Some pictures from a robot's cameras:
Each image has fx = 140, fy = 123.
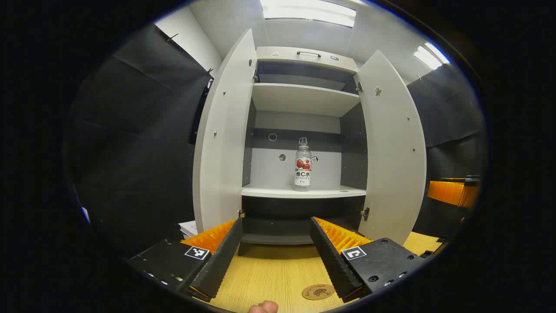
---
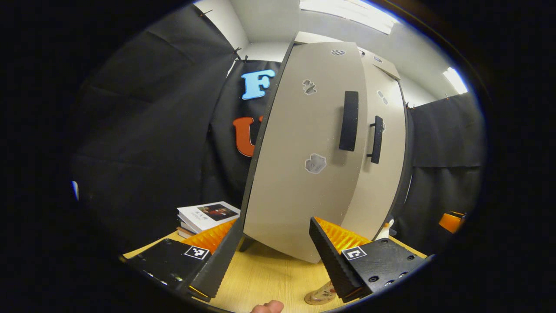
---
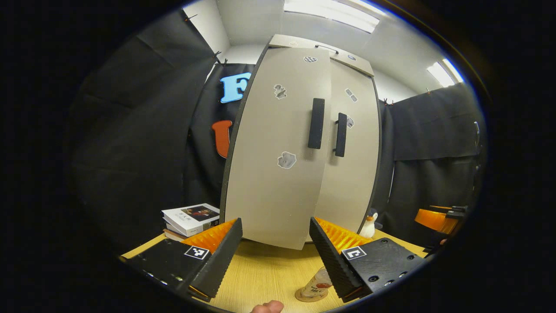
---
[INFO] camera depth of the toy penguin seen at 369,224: 56.6 cm
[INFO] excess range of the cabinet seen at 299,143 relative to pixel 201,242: 24.4 cm
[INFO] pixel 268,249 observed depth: 46.4 cm
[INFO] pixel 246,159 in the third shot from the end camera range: 55.6 cm
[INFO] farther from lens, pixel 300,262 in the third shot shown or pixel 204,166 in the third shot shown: pixel 204,166 in the third shot shown
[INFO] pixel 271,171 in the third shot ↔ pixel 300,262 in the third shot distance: 42.3 cm
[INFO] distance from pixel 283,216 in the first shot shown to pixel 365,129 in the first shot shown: 61.2 cm
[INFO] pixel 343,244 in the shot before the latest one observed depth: 8.5 cm
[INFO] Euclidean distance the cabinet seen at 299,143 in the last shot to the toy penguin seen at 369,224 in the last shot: 66.5 cm
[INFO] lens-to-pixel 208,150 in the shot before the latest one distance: 92.9 cm
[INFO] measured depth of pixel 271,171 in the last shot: 34.2 cm
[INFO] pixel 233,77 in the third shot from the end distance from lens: 26.2 cm
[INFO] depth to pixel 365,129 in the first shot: 49.6 cm
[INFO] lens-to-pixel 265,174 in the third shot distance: 34.5 cm
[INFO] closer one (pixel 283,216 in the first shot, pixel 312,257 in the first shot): pixel 312,257 in the first shot
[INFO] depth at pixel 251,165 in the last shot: 35.9 cm
